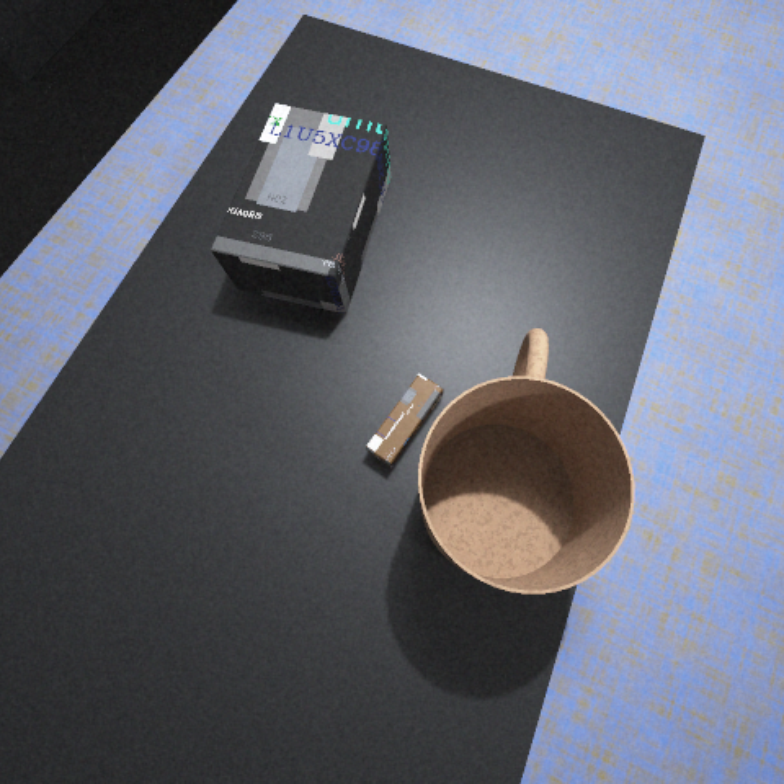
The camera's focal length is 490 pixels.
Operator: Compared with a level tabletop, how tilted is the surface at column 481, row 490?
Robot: 0°
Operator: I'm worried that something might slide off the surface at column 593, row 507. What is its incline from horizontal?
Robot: 89°
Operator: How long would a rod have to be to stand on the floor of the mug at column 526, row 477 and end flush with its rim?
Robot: 7.9cm
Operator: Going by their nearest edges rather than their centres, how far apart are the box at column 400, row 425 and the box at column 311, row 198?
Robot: 6.7cm
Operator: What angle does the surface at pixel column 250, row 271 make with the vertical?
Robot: 0°
